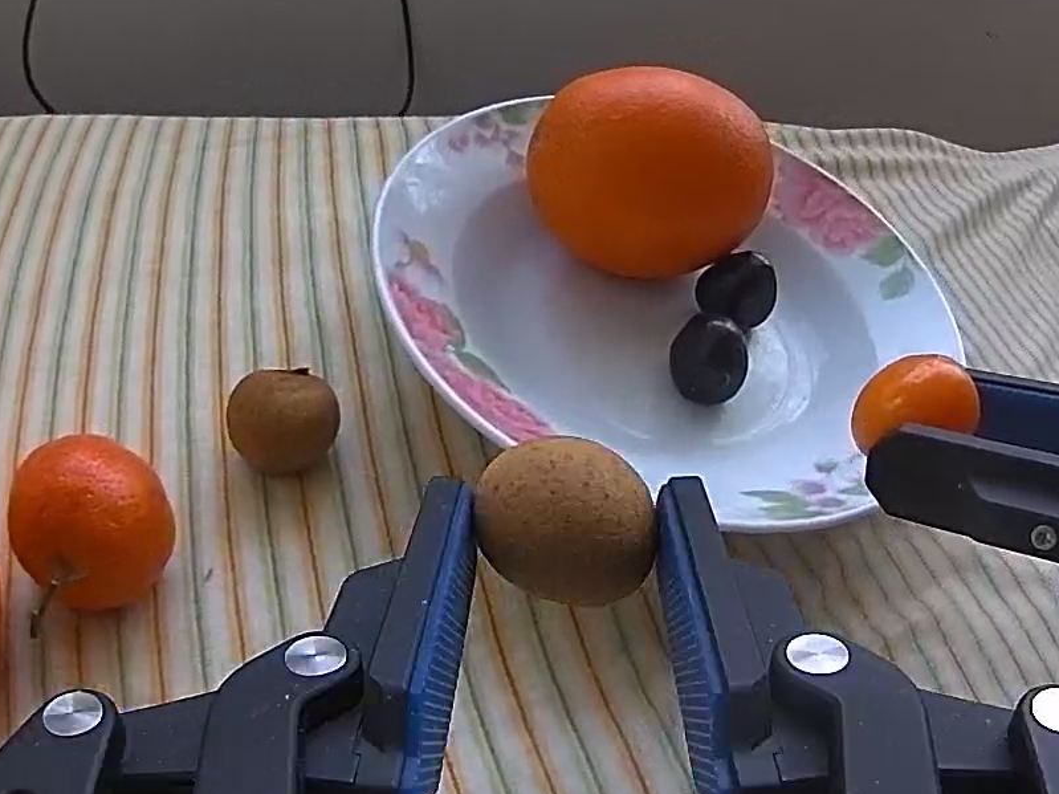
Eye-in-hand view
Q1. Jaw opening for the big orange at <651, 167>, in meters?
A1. about 0.074 meters

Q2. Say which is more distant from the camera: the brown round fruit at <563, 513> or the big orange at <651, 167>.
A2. the big orange

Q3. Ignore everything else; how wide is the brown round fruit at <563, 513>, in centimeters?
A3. about 2.5 centimeters

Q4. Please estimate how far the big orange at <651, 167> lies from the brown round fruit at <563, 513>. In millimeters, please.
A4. about 132 millimeters

